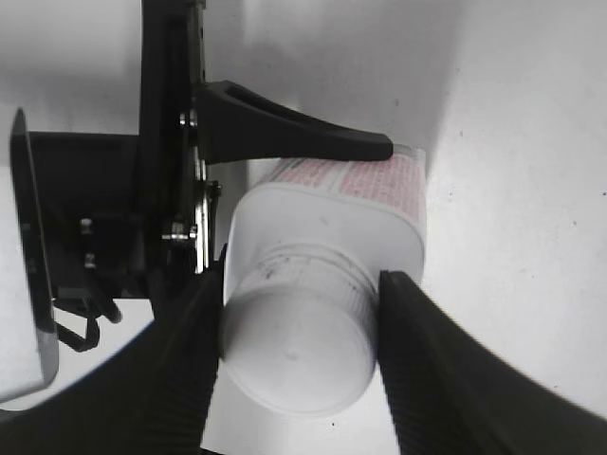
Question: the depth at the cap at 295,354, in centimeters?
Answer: I'd say 10.6 centimeters.

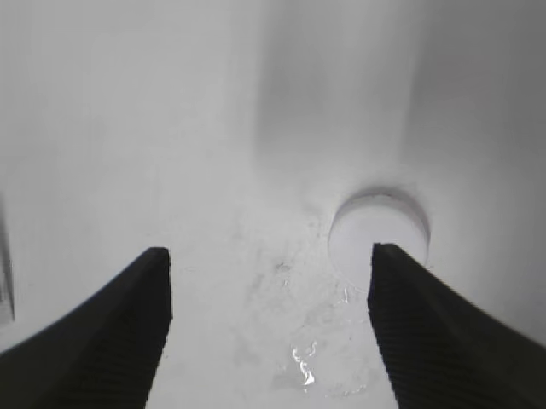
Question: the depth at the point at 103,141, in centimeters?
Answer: I'd say 20.8 centimeters.

